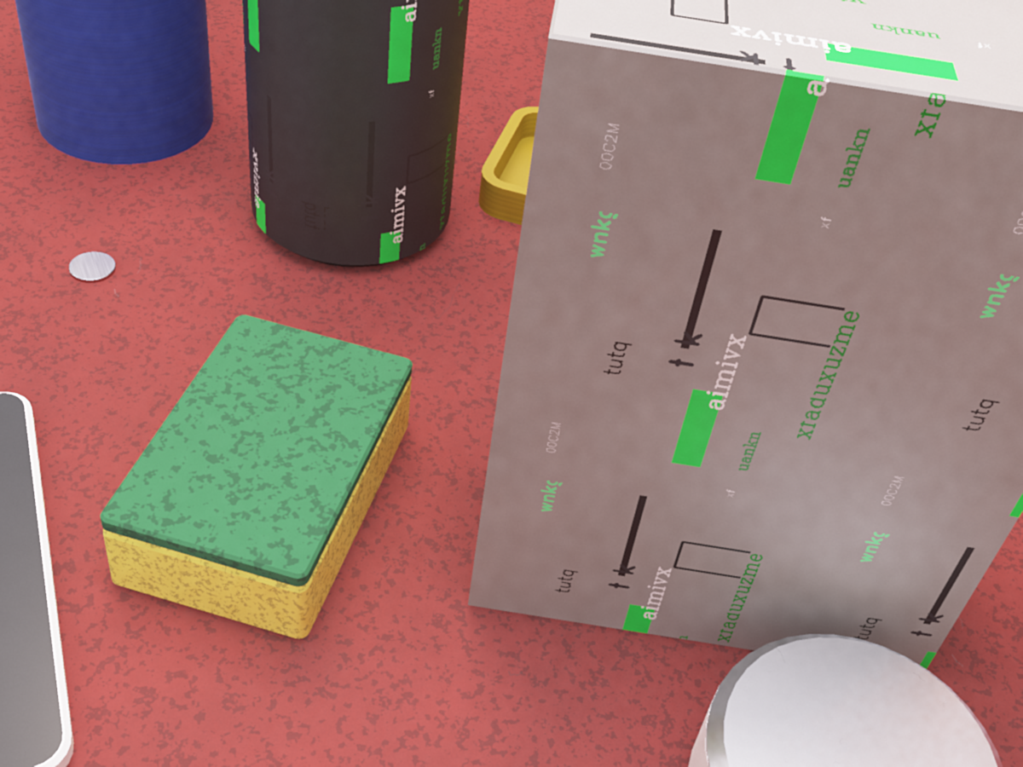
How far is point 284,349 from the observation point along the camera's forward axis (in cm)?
43.3

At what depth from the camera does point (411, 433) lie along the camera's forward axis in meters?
0.458

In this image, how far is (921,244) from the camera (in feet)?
0.947

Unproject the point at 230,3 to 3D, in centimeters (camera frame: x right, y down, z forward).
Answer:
(-15.4, -20.8, 67.6)

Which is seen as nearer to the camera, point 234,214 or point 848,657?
point 848,657

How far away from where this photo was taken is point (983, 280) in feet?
0.964

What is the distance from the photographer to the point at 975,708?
1.304 feet

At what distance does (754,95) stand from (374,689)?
0.701 ft

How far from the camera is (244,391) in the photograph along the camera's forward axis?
41.7 cm

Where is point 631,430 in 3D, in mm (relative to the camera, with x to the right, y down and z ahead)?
(33, 13, 341)

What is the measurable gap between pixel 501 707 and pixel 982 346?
177 mm

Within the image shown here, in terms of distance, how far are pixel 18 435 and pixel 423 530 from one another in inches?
5.65

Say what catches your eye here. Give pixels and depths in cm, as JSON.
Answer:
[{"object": "sponge", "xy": [260, 475], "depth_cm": 39.1}]

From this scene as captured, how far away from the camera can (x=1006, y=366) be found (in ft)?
1.020

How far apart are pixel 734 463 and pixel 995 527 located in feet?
0.255

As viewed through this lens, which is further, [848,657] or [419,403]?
[419,403]

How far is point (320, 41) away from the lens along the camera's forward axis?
0.446 metres

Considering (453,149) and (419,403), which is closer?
(419,403)
